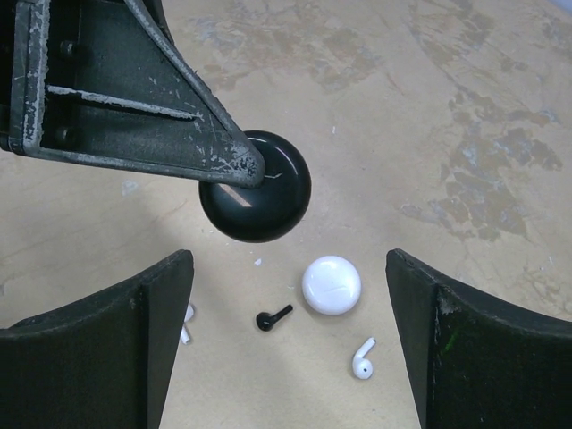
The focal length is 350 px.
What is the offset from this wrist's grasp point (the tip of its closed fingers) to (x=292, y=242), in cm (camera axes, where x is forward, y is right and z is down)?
(17.3, 0.2, 0.6)

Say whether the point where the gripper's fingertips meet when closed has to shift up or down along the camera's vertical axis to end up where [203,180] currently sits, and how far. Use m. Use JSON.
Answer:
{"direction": "up", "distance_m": 0.031}

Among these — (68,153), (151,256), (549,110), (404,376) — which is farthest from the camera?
(549,110)

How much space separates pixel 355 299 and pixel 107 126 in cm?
22.1

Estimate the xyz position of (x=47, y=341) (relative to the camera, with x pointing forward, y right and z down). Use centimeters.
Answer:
(6.1, -4.3, 2.2)

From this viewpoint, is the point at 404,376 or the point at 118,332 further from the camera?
the point at 404,376

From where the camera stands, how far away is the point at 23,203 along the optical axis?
342 millimetres

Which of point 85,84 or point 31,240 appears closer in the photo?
point 85,84

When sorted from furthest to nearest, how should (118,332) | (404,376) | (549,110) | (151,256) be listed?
(549,110) → (151,256) → (404,376) → (118,332)

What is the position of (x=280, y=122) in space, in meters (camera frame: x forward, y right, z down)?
(0.368, -0.012, -0.101)

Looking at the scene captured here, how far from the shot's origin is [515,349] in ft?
0.207

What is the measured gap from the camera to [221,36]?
41.2cm

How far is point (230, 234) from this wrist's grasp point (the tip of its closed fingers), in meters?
0.028

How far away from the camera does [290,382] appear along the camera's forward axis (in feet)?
0.924

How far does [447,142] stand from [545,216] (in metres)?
0.114

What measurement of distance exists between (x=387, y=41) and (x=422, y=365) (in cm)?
39.5

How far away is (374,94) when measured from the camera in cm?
37.8

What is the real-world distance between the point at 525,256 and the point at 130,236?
363mm

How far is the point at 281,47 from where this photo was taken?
40.4 cm

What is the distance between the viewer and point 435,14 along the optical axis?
419mm

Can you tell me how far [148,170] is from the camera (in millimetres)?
130

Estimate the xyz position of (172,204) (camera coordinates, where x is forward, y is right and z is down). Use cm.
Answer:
(33.8, -11.5, -1.4)

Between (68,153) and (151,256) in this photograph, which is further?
(151,256)

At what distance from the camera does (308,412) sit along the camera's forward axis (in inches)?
10.78

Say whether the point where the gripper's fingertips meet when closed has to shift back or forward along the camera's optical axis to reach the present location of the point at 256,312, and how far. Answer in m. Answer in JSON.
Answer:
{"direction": "forward", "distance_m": 0.152}

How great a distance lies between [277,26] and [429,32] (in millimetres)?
179

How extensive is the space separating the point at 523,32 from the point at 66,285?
55.8 centimetres
